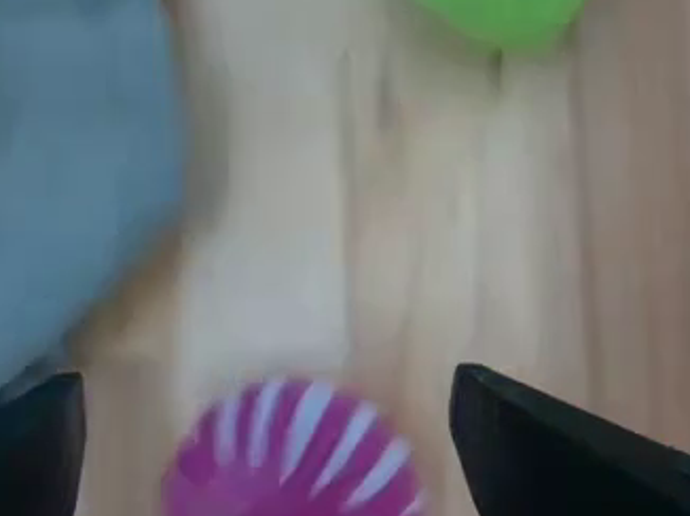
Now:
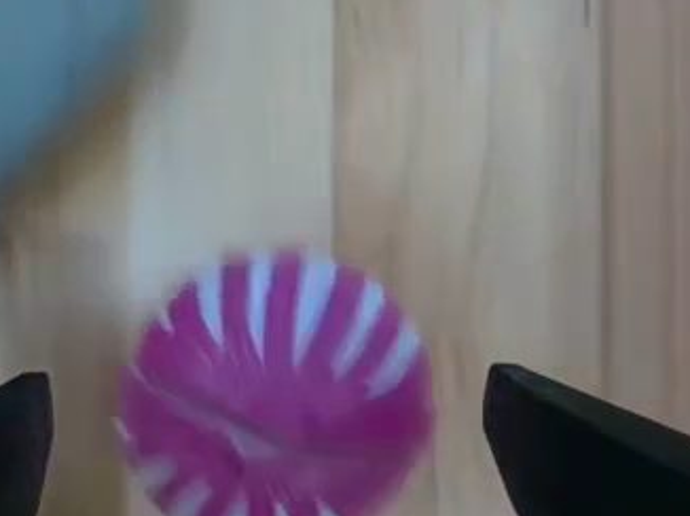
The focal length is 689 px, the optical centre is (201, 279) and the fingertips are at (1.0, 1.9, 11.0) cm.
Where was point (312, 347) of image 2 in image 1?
[304, 459]
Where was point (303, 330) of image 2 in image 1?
[300, 445]
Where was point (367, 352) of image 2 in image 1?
[351, 467]
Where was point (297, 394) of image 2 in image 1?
[293, 499]
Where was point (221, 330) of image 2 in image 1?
[235, 442]
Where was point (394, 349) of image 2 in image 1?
[379, 463]
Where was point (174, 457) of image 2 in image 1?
out of view
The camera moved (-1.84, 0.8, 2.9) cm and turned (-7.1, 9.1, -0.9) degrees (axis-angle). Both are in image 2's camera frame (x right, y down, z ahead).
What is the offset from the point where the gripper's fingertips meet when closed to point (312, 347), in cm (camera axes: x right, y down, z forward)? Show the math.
Same point in image 1: (304, 459)
Lens distortion: small
Without the rotation = (304, 459) rotated by (7.1, -9.1, 0.9) degrees = (190, 369)
Disparity in x = 190 − 312 = -122 px
Pixels from centre = 190 − 201 = -11 px
Depth = (focal length × move right − pixels from centre × move ahead) ÷ disparity = (689 × (-1.84) − (-11) × 2.9) ÷ (-122) = (-1267.76 − (-31.9)) ÷ (-122) = -1235.86 ÷ (-122) = 10.1 cm
Right of the camera = (x − centre x) × depth ÷ focal length = (312 − 201) × 10.1 ÷ 689 = 1.6 cm
Down from the camera = (y − centre y) × depth ÷ focal length = (347 − 279) × 10.1 ÷ 689 = 1.0 cm
From the fingertips = (right, down, depth) − fingertips = (1.6, 1.0, 10.1) − (1.0, 1.9, 11.0) = (0.6, -0.9, -0.9) cm
Between the fingers? maybe
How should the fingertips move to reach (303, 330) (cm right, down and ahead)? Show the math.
Same point in image 1: (300, 445)
Lens distortion: small
Without the rotation = (300, 445) rotated by (7.1, -9.1, 0.9) degrees = (187, 356)
Disparity in x = 187 − 303 = -116 px
Pixels from centre = 187 − 201 = -14 px
Depth = (focal length × move right − pixels from centre × move ahead) ÷ disparity = (689 × (-1.84) − (-14) × 2.9) ÷ (-116) = (-1267.76 − (-40.6)) ÷ (-116) = -1227.16 ÷ (-116) = 10.6 cm
Right of the camera = (x − centre x) × depth ÷ focal length = (303 − 201) × 10.6 ÷ 689 = 1.6 cm
Down from the camera = (y − centre y) × depth ÷ focal length = (330 − 279) × 10.6 ÷ 689 = 0.8 cm
From the fingertips = (right, down, depth) − fingertips = (1.6, 0.8, 10.6) − (1.0, 1.9, 11.0) = (0.6, -1.1, -0.4) cm
Between the fingers? maybe
